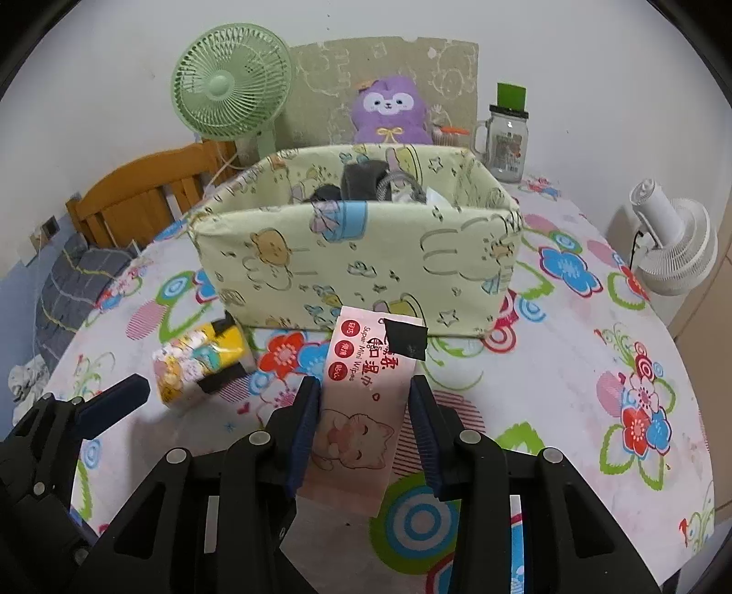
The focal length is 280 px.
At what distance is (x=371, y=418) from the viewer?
0.364 feet

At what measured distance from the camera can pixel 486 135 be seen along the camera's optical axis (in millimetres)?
387

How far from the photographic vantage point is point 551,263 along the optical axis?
0.247 metres

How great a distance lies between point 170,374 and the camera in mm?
153

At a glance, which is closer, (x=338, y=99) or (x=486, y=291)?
(x=486, y=291)

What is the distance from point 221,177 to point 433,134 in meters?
0.500

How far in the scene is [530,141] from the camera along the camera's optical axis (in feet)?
1.502

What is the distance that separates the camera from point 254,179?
8.18 inches

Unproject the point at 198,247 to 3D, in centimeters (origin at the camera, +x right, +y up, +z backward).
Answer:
(-10.0, 4.0, -14.6)

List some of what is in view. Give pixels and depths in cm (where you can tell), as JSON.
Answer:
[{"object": "purple plush", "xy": [389, 108], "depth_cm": 39.5}, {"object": "pale green cartoon-print fabric box", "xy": [357, 265], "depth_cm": 15.1}, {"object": "green fan", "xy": [231, 87], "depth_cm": 27.9}, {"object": "glass jar mug", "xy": [506, 137]}, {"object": "white fan", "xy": [673, 242]}]

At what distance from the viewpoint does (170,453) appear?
0.204 feet

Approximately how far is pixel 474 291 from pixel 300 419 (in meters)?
0.117

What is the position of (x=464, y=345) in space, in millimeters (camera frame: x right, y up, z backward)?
(69, -22, -186)

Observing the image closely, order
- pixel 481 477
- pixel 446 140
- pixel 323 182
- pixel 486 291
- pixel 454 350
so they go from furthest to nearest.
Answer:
pixel 446 140
pixel 323 182
pixel 454 350
pixel 486 291
pixel 481 477

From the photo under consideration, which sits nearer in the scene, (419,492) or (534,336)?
(419,492)

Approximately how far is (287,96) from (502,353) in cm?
44.9

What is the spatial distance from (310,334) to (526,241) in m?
0.254

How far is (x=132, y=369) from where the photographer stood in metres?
0.185
